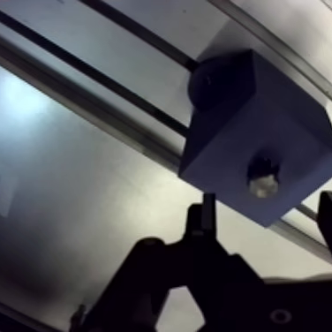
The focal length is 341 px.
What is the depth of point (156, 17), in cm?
21.2
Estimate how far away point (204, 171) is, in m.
0.20
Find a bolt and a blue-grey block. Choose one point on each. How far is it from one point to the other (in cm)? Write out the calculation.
Bolt: pixel (263, 179), depth: about 18.8 cm
Blue-grey block: pixel (253, 124), depth: about 18.1 cm
Difference across the image: about 3.1 cm
Depth difference = 18.8 - 18.1 = 0.7 cm
Straight-line distance = sqrt(difference across the image^2 + depth difference^2) = sqrt(3.1^2 + 0.7^2) = 3.2 cm
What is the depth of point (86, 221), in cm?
33.4
